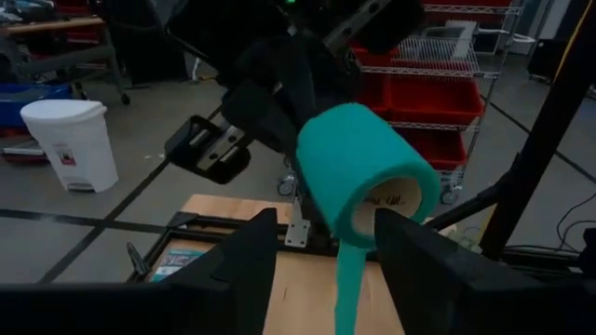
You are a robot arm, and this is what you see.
How many cm is the roll from the camera along each axis? The axes are x right, y down, z forward; give signed x, y, z. (2.4, 0.1, 10.8)
Please report the offset of the cardboard core from the fingertips as a signed x, y, z triple in cm along the camera axes x right, y down, z forward. (2.8, -0.9, 1.1)
